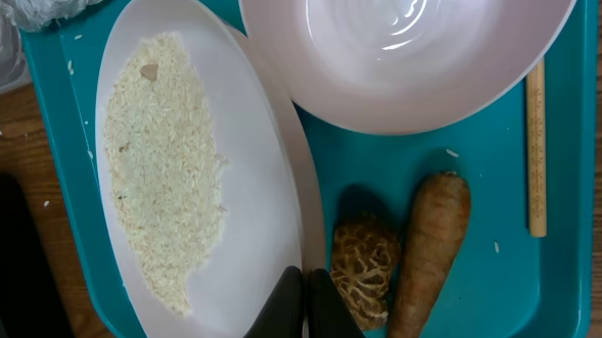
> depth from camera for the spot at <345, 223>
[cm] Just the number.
17.2
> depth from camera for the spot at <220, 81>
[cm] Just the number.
12.5
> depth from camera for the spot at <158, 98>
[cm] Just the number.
15.4
